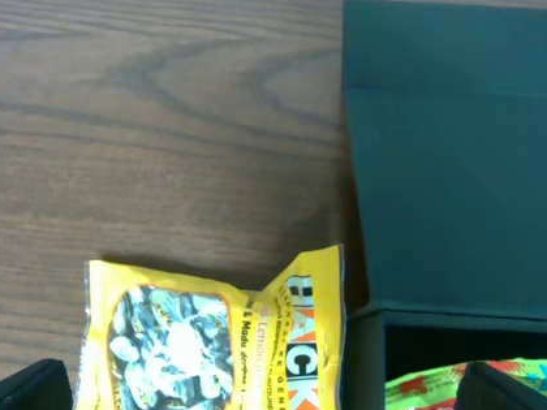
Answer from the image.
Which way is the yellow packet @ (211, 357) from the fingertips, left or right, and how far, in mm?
left 26

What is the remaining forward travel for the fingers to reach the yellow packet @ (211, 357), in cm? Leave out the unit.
10.4

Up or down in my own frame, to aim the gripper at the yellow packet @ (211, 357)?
down

